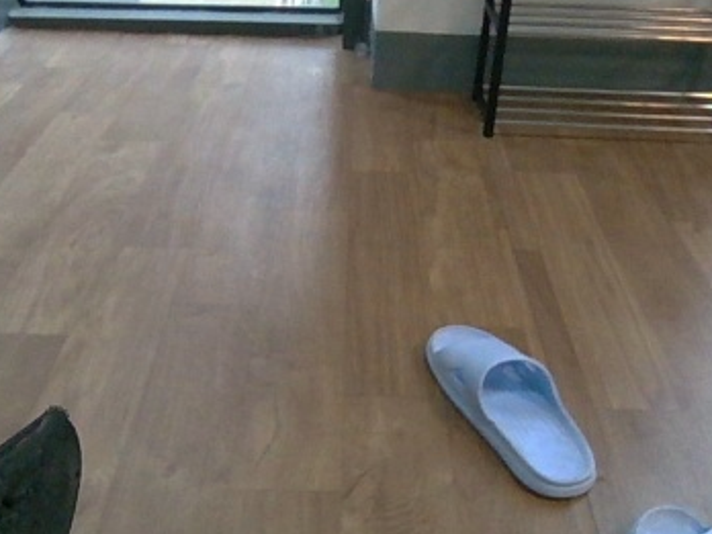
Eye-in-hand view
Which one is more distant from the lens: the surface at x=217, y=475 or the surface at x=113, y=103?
The surface at x=113, y=103
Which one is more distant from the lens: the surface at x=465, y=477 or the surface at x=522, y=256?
The surface at x=522, y=256
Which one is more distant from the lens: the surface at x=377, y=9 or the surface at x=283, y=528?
The surface at x=377, y=9
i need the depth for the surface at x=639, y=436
821 millimeters
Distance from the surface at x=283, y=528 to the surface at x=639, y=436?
368 millimeters
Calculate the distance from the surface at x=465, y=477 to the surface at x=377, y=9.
1015 millimeters
